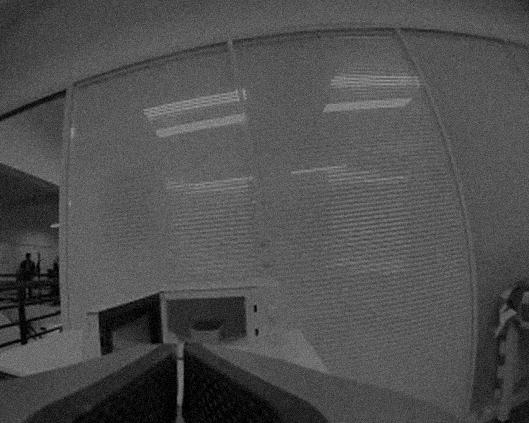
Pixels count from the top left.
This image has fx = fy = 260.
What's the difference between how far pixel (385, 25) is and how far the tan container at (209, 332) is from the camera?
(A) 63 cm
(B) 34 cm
(A) 63 cm
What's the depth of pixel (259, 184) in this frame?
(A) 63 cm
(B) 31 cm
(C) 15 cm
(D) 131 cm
(D) 131 cm
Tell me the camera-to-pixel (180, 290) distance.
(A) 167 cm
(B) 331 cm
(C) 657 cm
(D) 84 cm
(D) 84 cm
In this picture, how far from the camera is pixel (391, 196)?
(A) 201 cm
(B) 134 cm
(B) 134 cm
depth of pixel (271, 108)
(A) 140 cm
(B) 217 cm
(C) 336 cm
(A) 140 cm
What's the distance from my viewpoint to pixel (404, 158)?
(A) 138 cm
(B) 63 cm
(A) 138 cm
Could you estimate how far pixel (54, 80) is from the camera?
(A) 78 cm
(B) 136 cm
(B) 136 cm
